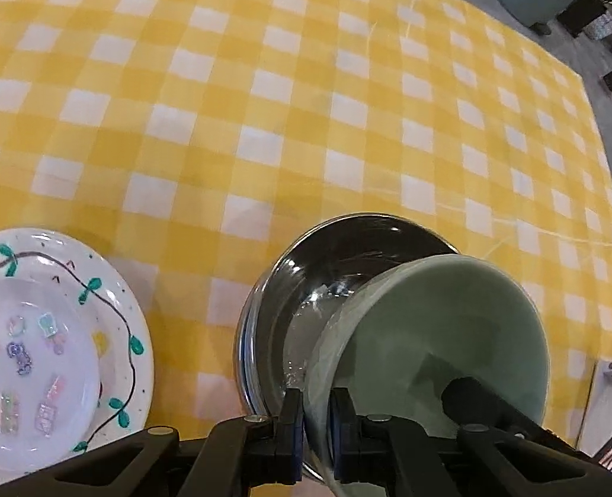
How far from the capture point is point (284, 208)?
0.265 meters

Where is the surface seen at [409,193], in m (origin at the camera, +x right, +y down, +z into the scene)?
(0.072, -0.040, 0.305)

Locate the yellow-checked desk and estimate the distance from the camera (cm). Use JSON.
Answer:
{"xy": [260, 76], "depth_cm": 29.1}

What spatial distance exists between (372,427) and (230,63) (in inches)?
10.46

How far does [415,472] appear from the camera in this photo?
69mm

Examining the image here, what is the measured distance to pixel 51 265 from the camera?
18.9 cm

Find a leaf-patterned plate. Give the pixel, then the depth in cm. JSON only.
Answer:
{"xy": [124, 313], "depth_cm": 19.7}

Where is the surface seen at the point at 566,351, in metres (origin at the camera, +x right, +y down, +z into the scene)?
(0.224, 0.084, 0.324)

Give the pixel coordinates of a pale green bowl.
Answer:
(445,337)

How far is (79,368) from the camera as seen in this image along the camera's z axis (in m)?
0.182

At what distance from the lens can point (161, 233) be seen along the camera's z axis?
232 millimetres

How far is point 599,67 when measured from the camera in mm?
1471

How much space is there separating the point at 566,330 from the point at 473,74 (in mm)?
257

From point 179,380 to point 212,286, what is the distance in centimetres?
5.3

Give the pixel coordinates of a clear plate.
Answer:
(18, 366)

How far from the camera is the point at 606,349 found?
0.352 meters

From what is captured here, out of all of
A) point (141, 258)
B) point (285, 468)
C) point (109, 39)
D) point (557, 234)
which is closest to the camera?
point (285, 468)

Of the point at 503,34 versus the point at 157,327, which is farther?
the point at 503,34

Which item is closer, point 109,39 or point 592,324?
point 109,39

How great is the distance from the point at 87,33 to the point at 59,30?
0.073 ft

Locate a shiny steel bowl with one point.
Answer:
[320, 278]

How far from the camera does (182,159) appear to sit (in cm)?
25.1
